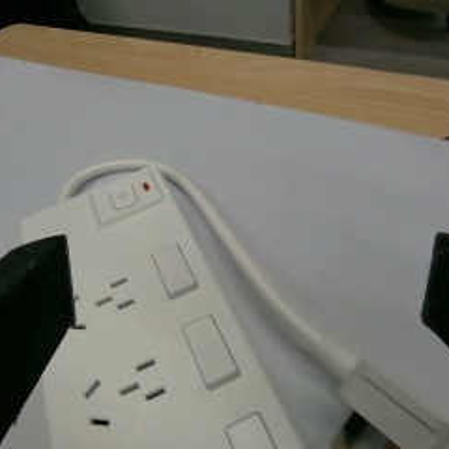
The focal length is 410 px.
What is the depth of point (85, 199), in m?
0.231
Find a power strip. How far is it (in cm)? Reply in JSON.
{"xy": [156, 382], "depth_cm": 16.0}
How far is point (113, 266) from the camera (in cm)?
19.9
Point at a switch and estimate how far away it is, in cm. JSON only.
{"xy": [217, 365], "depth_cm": 16.0}
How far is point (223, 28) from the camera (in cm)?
145.3
